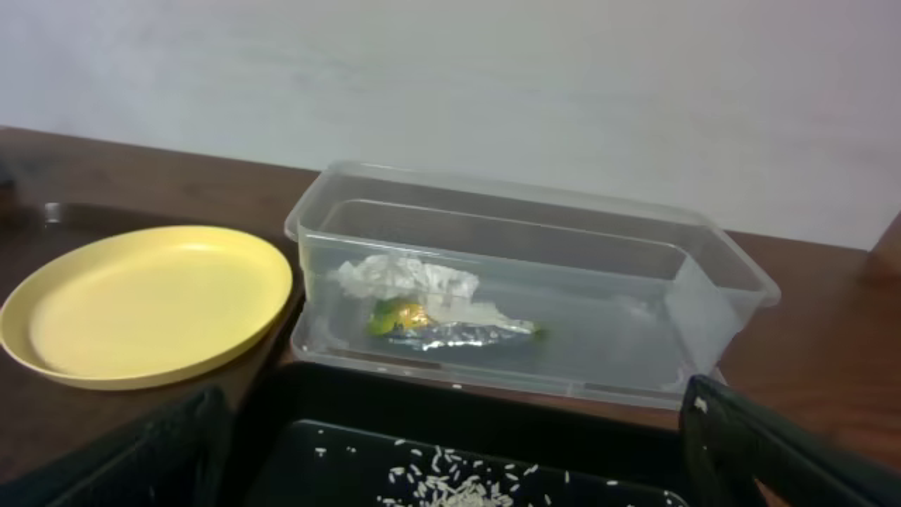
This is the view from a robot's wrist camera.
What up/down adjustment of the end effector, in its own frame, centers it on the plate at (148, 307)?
down by 110mm
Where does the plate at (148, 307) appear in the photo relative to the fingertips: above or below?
above
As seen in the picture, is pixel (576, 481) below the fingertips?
yes
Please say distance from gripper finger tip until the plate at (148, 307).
336mm
